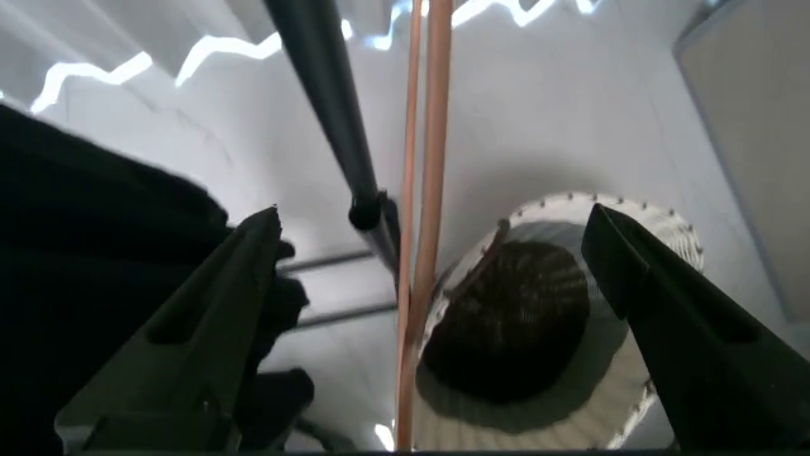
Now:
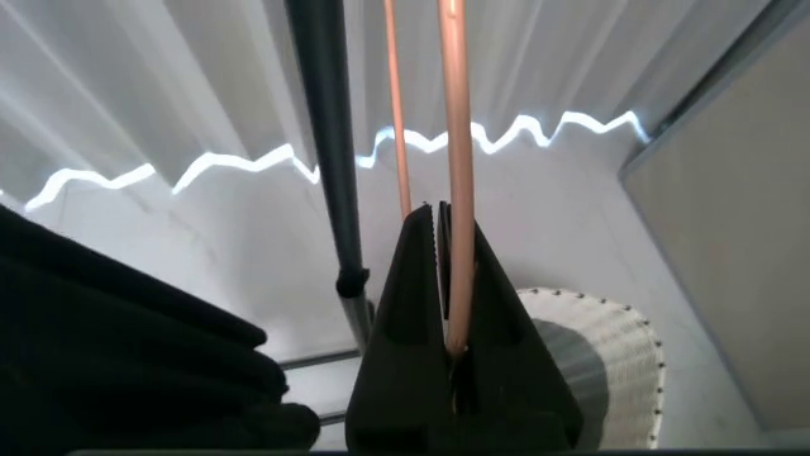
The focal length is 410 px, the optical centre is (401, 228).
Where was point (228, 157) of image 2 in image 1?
[229, 41]
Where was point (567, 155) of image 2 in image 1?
[615, 23]
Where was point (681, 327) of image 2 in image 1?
[720, 221]
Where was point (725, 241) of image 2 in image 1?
[793, 127]
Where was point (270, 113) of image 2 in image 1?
out of view
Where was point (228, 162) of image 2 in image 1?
[229, 48]
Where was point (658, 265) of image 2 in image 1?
[706, 154]
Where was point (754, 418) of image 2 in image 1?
[781, 311]
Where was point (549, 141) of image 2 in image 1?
[595, 6]
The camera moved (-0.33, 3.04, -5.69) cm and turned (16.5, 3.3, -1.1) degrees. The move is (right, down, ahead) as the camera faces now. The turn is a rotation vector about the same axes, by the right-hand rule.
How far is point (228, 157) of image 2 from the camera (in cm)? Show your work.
Match in image 1: (229, 41)
Lens distortion: small
With the camera's turn undone = (229, 41) rotated by (-16.5, -3.3, 1.1) degrees = (219, 164)
Shift in x = 219 - 228 = -9 px, too small to triangulate
Depth by eye ≈ 123.6 cm
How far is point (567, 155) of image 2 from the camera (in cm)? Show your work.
Match in image 1: (615, 23)
Lens distortion: small
With the camera's turn undone = (615, 23) rotated by (-16.5, -3.3, 1.1) degrees = (571, 162)
Shift in y = 162 - 155 = 7 px, too small to triangulate
Depth by eye ≈ 135.2 cm
